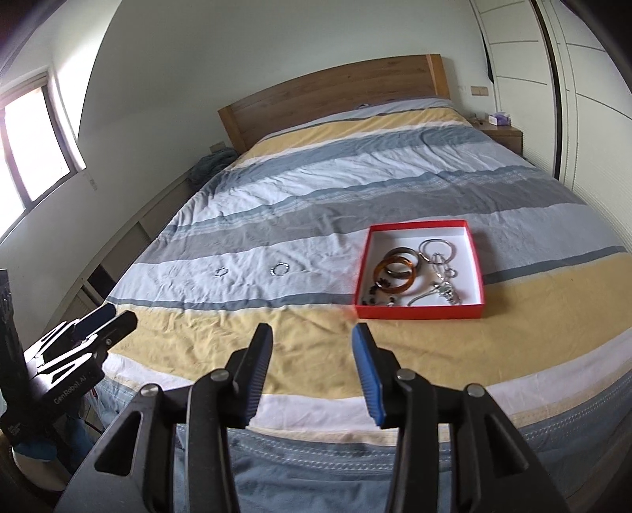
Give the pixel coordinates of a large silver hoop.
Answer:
(437,248)

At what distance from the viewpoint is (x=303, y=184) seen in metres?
0.862

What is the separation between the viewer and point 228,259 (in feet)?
2.099

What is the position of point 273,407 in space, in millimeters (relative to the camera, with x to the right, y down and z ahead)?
(-56, 200, 297)

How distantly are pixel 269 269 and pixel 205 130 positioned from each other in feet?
6.542

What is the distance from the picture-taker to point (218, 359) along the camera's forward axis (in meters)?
0.389

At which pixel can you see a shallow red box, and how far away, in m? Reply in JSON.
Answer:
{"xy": [419, 310], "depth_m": 0.324}

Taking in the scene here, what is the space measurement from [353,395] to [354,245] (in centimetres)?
31.7

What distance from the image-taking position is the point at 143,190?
1.437m

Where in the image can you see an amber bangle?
[397,272]

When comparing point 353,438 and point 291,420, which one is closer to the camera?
point 353,438

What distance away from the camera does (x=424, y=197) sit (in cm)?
57.2

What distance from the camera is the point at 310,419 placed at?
274mm

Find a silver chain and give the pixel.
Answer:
(439,289)

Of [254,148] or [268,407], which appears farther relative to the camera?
[254,148]

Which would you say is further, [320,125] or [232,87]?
[232,87]

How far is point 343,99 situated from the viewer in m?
1.509

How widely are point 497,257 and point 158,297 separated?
0.834m

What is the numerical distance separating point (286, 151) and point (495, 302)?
1394mm

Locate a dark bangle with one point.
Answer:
(403,250)

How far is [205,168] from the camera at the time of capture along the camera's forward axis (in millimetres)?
1806

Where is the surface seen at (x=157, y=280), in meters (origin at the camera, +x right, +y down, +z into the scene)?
(-0.500, 0.048, 0.665)
